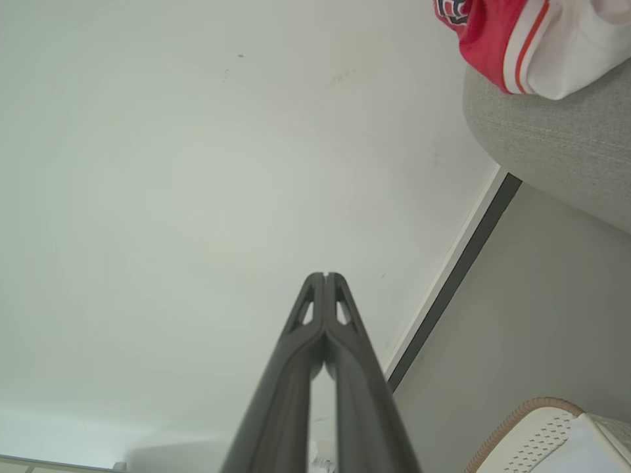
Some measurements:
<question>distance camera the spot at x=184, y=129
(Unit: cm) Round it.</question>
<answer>57 centimetres</answer>
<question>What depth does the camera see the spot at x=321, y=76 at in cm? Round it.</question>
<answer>55 centimetres</answer>
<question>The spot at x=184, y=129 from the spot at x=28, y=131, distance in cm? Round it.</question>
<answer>26 centimetres</answer>
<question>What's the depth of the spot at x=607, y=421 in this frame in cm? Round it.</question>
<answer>31 centimetres</answer>
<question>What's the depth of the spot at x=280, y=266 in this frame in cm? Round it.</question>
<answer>70 centimetres</answer>
